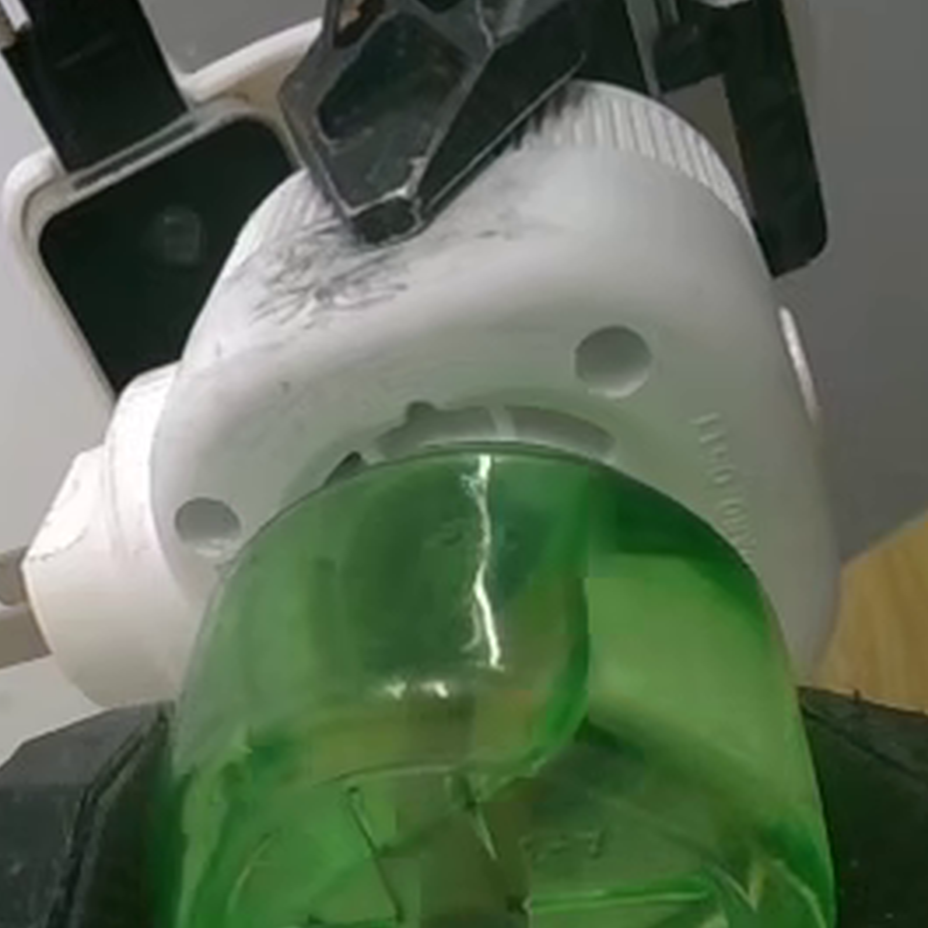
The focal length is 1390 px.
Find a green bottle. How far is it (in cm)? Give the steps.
Pixel: (492, 870)
Edge pixels: (166, 794), (814, 794)
Apparent span = 814 - 166 = 648 px
Actual span ≈ 3.8 cm
Distance = focal length * actual span / apparent span = 1390 * 3.8 / 648 = 8.2 cm
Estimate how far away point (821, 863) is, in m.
0.081
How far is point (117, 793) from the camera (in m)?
0.084
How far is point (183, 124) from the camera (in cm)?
18.7
